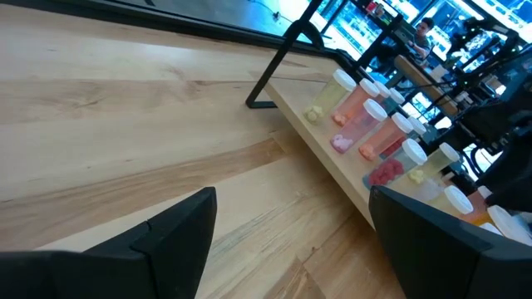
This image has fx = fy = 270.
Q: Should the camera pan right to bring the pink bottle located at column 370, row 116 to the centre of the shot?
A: yes
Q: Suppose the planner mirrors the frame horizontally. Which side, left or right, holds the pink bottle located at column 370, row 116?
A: left
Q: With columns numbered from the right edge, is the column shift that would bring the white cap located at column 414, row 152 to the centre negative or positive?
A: positive
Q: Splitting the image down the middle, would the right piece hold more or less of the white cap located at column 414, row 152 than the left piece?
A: more
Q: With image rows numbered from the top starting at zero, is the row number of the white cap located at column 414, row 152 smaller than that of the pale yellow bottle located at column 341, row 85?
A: no
